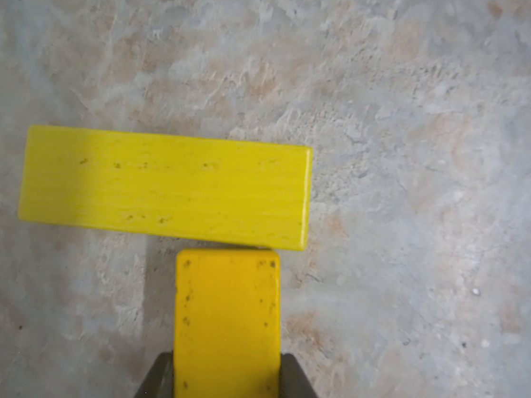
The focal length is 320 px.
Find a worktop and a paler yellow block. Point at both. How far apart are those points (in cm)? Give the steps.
Worktop: at (430, 229), depth ≈ 9.7 cm
Paler yellow block: at (167, 187), depth ≈ 9.1 cm
Offset in the image plane ≈ 8.0 cm
Depth offset = 9.7 - 9.1 = 0.6 cm
Straight-line distance = sqrt(offset in the image plane^2 + depth offset^2) = sqrt(8.0^2 + 0.6^2) = 8.0 cm
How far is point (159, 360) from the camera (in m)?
0.089
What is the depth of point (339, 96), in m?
0.100
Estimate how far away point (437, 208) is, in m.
0.097
